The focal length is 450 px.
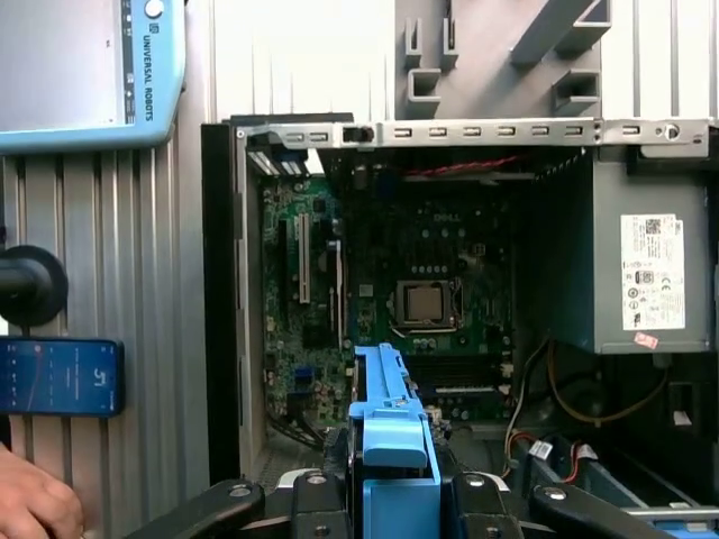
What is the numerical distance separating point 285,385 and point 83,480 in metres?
0.239

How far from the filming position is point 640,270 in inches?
11.67

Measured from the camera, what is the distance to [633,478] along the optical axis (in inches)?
13.83

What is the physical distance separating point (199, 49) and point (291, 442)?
0.407m

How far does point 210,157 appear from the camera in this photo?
0.919 feet

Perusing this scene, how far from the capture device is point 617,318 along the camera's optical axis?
0.975 ft

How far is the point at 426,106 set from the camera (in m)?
0.415

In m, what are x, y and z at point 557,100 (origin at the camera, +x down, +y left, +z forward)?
(-0.171, -0.195, 0.433)

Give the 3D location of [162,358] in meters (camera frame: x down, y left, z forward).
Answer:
(0.086, 0.202, 0.453)

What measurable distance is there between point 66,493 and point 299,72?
0.490m

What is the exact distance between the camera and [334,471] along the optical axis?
0.400ft

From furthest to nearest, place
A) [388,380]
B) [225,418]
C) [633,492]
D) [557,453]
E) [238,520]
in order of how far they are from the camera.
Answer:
1. [557,453]
2. [633,492]
3. [225,418]
4. [388,380]
5. [238,520]

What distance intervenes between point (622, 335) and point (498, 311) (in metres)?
0.147

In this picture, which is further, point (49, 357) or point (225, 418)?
point (49, 357)

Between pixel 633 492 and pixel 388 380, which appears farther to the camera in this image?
pixel 633 492

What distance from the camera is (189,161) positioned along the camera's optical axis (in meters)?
0.450

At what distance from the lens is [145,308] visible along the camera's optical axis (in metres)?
0.452

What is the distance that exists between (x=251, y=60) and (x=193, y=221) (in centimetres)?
17.5

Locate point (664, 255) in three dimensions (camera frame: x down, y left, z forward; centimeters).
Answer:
(-1.3, -20.5, 29.6)

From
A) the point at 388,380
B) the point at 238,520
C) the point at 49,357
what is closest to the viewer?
the point at 238,520

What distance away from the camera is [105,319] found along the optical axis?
17.83 inches

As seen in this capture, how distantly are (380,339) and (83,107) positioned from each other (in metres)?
0.363
